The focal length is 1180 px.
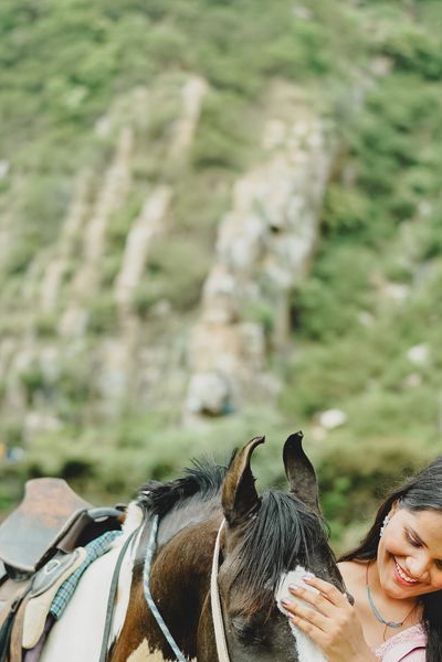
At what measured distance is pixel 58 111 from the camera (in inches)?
1831

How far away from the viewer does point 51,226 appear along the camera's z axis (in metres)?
42.2

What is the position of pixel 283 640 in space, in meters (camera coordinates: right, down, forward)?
(0.12, 0.60, 2.24)

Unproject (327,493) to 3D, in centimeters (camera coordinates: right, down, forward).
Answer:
(264, 404, 2895)

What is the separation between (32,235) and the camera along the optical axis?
139ft

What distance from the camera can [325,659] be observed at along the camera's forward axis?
7.25 ft

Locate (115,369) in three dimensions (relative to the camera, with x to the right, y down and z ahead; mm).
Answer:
(-3256, 1219, 37078)

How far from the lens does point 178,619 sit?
8.79ft

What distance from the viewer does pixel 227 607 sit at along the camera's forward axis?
2.34 metres

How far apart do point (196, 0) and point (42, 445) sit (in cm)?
2208

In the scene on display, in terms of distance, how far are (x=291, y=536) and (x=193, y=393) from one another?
32556mm

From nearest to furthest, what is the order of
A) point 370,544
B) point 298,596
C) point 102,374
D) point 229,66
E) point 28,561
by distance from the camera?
point 298,596
point 370,544
point 28,561
point 102,374
point 229,66

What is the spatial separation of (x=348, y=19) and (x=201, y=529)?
4877 centimetres

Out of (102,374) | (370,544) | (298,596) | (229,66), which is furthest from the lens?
(229,66)

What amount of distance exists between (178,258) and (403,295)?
8026 mm

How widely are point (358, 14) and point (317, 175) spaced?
11.8 metres

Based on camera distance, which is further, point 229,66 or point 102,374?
point 229,66

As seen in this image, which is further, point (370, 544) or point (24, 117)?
point (24, 117)

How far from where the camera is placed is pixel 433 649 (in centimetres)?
246

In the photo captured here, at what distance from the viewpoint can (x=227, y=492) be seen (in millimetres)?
2390

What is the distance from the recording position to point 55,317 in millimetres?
38827

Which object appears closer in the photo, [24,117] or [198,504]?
[198,504]

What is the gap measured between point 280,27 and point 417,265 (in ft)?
38.3
